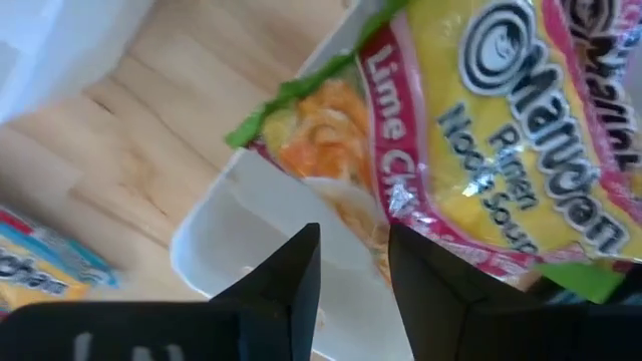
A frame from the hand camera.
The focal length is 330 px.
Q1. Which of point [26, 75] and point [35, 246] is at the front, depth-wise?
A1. Point [26, 75].

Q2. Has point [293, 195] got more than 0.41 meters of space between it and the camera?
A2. No.

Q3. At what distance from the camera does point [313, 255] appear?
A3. 0.084 meters.

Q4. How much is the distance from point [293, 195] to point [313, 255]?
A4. 0.139 meters.

